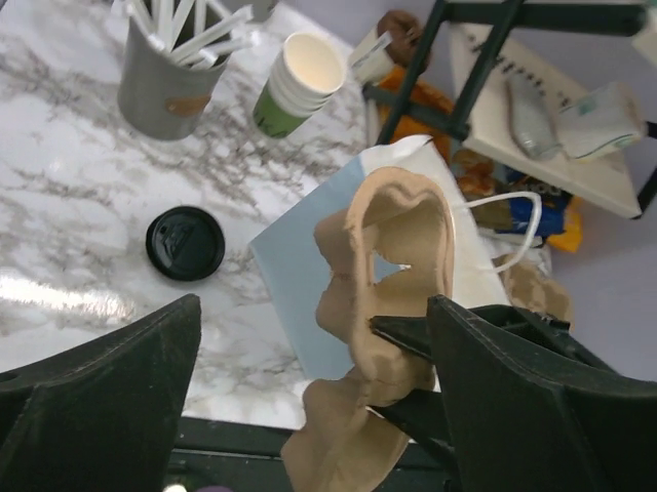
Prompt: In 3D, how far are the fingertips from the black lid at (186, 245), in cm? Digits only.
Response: 38.7

